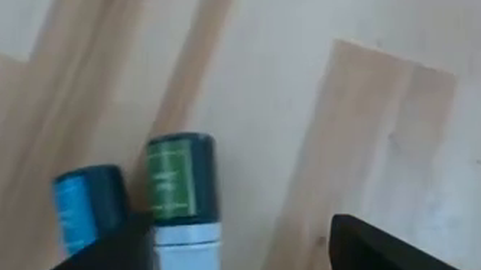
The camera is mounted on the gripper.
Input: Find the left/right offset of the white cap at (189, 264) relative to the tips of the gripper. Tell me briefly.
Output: Something like 0.013m to the left.
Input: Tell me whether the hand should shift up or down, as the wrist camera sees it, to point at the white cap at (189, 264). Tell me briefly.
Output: Needs to go down.
